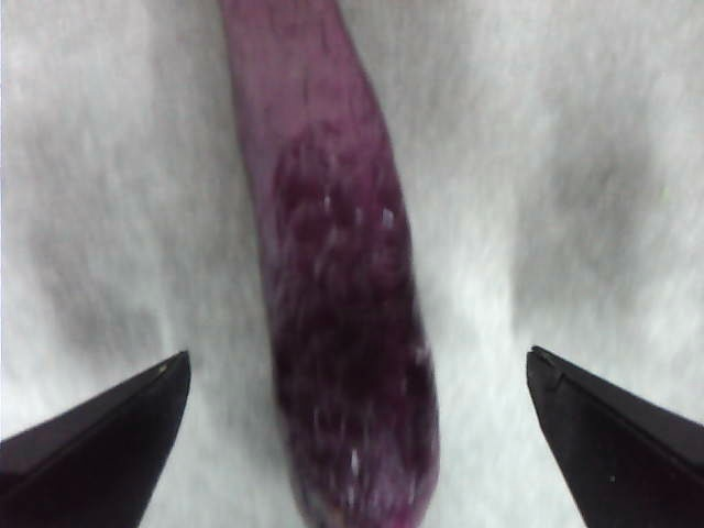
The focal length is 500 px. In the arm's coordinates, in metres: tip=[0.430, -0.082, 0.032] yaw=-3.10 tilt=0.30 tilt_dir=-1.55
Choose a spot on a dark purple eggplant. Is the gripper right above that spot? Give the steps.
Dark purple eggplant: pixel (342, 331)
Where the gripper would land: (360, 365)
Error right in the picture ≈ -0.003 m
Error up in the picture ≈ 0.013 m
Picture right, in the arm's axes = (cos(yaw), sin(yaw)) = (cos(-3.10), sin(-3.10)) = (-0.999, -0.042)
Picture up, in the arm's axes = (-sin(yaw), cos(yaw)) = (0.042, -0.999)
Move = error right × picture right + error up × picture up = -0.003 × (-0.999, -0.042) + 0.013 × (0.042, -0.999) = (0.004, -0.013) m
Goal = tip + move = (0.430, -0.082) + (0.004, -0.013) = (0.434, -0.095) m
Length of the move = √(0.004² + (-0.013)²) = 0.014 m
Lined up (within 0.02 m)? 0.014 < 0.02, so yes
